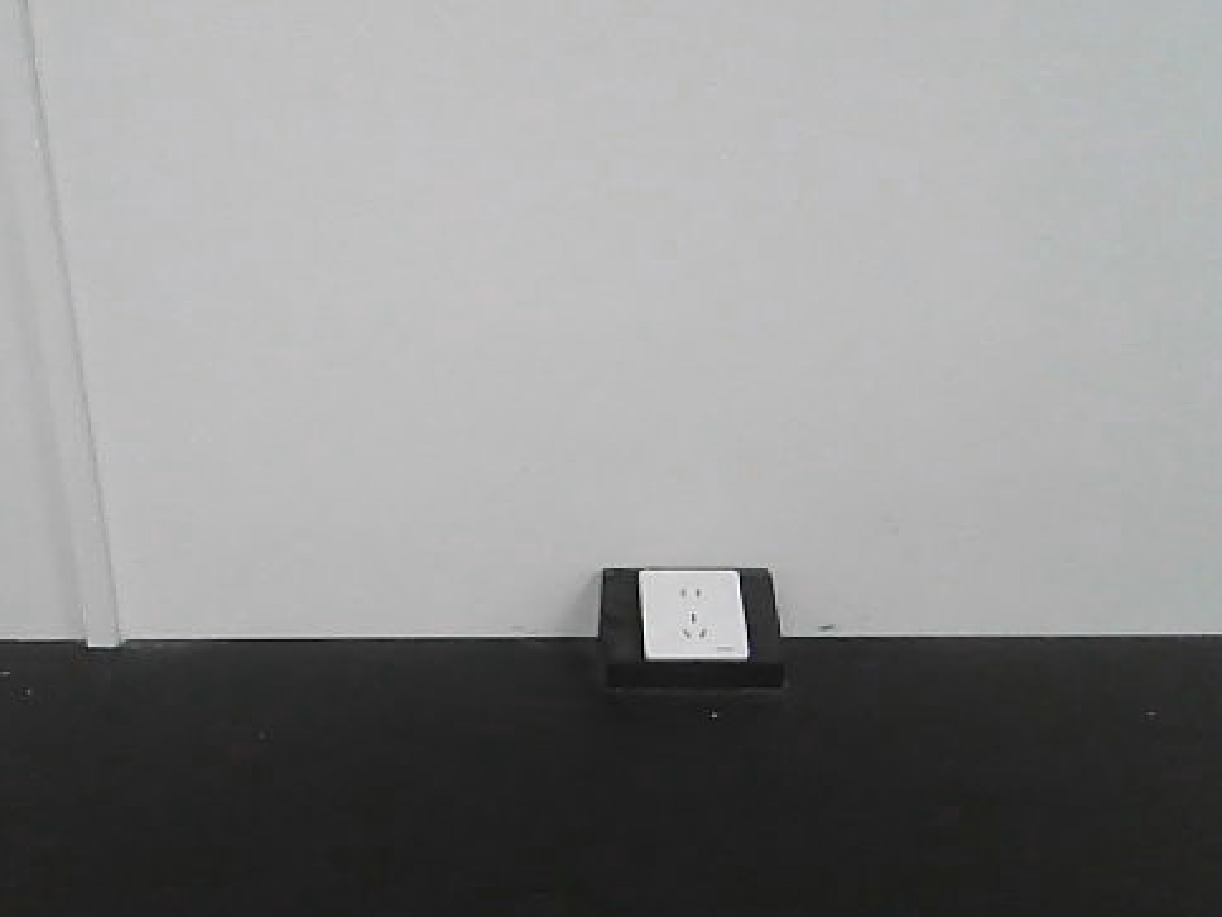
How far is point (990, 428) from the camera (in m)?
1.04
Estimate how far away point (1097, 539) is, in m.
1.08
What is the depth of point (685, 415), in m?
1.02
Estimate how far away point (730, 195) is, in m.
0.95
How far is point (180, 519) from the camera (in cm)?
105.4
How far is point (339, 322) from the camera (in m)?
0.98
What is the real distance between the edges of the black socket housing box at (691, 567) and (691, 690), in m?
0.11
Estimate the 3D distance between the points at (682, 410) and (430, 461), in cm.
21.0
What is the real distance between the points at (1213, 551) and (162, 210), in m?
0.93
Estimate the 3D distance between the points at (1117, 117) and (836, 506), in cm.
36.3
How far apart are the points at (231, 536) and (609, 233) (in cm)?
40.0
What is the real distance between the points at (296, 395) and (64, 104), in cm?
27.4
